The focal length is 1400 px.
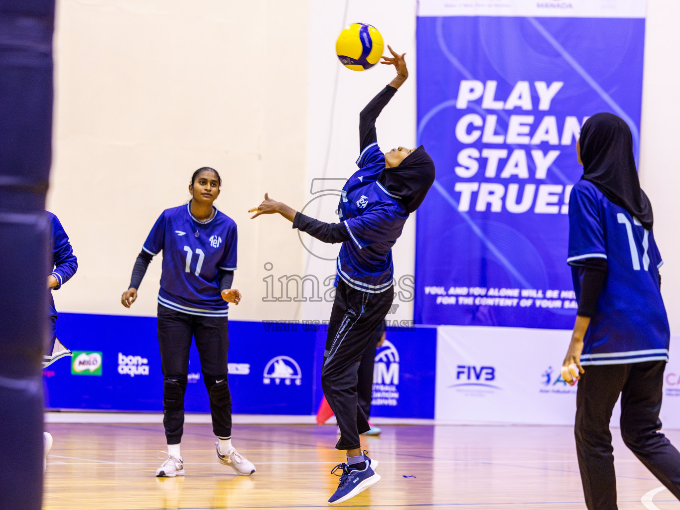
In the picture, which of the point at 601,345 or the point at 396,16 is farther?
the point at 396,16

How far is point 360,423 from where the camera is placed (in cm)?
1005

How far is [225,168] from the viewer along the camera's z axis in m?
17.3

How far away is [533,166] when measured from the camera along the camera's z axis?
675 inches

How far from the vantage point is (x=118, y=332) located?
15.2 metres

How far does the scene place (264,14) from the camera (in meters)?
17.5

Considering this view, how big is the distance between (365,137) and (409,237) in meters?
8.24

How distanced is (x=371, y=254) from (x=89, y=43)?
940cm

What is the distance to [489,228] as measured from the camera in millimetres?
17282

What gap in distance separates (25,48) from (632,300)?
159 inches

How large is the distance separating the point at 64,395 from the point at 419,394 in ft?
13.5

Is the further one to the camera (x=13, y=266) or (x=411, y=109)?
(x=411, y=109)

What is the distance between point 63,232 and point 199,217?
1.33 metres

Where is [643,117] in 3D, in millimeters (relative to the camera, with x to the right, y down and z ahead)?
(3791, -1718, 17408)

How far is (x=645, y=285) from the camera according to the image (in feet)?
19.0

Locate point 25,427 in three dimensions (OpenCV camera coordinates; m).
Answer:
(-0.48, 0.26, 2.13)

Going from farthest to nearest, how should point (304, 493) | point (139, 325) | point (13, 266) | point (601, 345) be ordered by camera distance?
1. point (139, 325)
2. point (304, 493)
3. point (601, 345)
4. point (13, 266)

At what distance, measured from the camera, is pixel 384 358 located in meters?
16.2

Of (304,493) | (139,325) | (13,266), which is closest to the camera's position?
(13,266)

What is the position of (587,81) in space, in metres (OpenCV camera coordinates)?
(3.06, -2.14, 17.22)

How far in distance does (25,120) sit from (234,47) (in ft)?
51.1

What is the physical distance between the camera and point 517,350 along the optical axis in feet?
53.7

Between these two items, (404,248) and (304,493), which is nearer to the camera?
(304,493)
